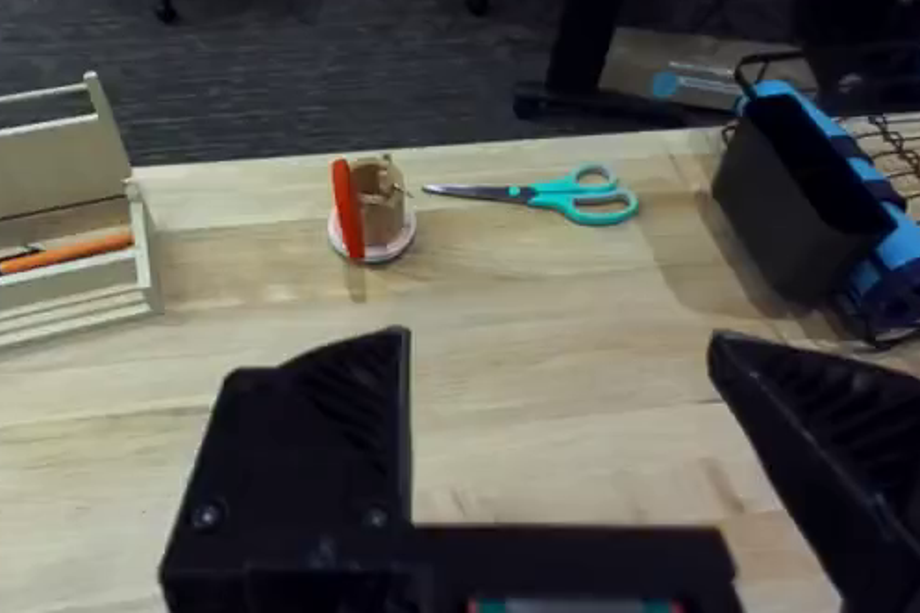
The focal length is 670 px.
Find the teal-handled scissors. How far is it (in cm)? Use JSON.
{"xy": [561, 195], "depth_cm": 65.6}
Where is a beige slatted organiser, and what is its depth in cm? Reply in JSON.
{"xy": [6, 187], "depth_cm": 56.2}
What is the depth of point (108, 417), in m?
0.523
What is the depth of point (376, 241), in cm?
60.2
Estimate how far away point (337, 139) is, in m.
1.953
